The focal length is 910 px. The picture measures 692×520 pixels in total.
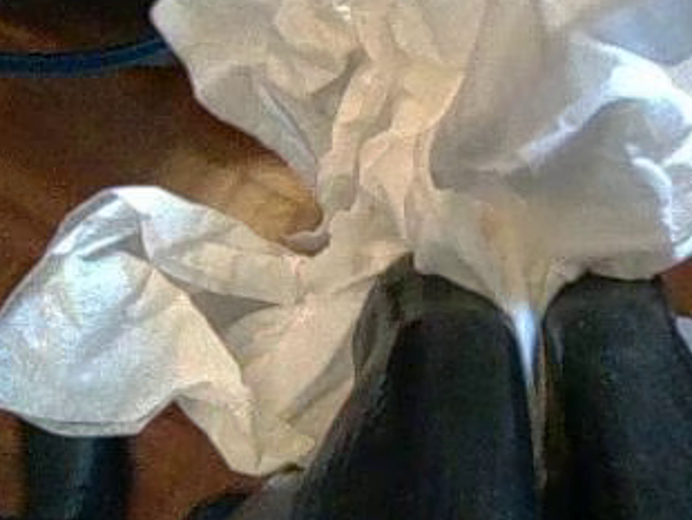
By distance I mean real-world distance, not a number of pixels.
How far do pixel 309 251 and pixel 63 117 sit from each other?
0.587m

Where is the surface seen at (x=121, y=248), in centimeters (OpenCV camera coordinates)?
(-2.7, -0.2, 11.5)

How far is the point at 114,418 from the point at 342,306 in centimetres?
3.0

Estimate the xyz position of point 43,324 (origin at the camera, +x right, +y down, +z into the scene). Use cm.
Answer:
(-3.5, 0.7, 11.2)

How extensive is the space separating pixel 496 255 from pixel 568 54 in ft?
0.063

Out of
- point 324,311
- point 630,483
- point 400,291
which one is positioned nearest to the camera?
point 630,483

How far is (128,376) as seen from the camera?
113 mm

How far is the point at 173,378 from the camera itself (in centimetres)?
11.3

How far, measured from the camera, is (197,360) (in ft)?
0.371

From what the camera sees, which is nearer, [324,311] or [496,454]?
[496,454]

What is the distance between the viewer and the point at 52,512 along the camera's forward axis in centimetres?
63.6

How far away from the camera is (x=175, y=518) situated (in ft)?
2.148

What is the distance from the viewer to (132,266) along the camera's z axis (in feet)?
0.375

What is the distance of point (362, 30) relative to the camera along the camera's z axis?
99 millimetres

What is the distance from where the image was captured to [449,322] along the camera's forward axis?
7.1 cm

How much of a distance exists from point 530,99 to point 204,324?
5.7cm

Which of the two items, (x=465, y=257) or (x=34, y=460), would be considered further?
(x=34, y=460)

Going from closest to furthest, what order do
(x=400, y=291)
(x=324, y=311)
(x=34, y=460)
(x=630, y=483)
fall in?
(x=630, y=483), (x=400, y=291), (x=324, y=311), (x=34, y=460)

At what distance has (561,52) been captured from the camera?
6.9cm

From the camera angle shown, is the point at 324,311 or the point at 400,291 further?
the point at 324,311

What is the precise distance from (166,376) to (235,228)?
20 mm

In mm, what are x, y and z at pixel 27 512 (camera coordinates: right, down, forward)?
(-212, 170, 658)
